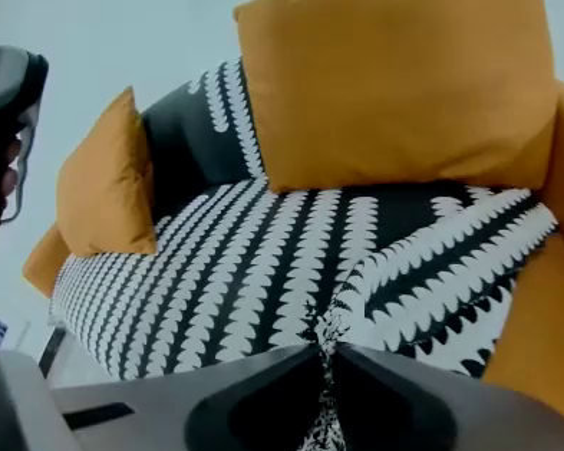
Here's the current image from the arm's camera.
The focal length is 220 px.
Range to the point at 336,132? 35.6cm
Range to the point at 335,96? 32.3cm
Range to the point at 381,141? 33.1cm
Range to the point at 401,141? 31.4cm
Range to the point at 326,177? 42.1cm
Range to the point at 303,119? 36.9cm
